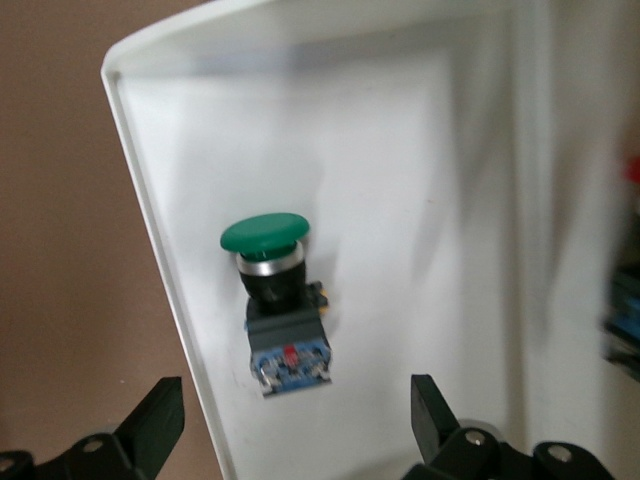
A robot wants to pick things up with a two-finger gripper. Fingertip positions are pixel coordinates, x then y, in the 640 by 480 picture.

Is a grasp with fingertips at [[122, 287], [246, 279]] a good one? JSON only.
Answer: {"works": false, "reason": "finger_hits_object"}

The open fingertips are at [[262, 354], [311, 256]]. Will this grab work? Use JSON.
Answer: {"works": false, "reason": "too_narrow"}

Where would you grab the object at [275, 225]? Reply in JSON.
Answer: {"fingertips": [[223, 307], [334, 280]]}

